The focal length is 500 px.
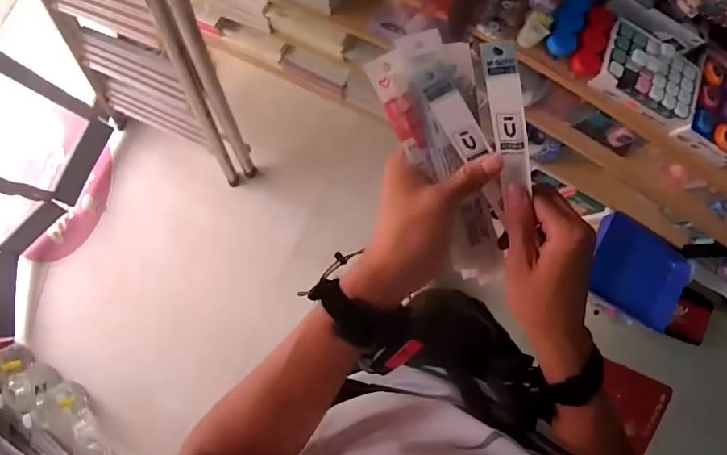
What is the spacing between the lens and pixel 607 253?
4.244 feet

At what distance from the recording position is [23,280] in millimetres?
1426

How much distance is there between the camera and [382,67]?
364mm

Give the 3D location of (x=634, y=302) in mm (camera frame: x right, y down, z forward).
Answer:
(815, 223, 1336)

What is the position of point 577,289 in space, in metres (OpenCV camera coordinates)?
(0.164, 0.047, 0.357)

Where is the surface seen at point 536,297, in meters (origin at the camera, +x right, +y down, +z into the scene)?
(0.130, 0.053, 0.355)

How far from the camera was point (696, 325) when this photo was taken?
5.046 ft

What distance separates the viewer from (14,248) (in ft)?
4.430

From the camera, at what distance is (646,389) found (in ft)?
5.406

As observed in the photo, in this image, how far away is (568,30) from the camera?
0.755 m

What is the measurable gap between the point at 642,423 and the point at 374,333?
1.681m

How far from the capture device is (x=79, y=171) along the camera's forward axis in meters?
1.408

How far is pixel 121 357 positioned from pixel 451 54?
4.865 feet

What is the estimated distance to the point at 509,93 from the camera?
345mm
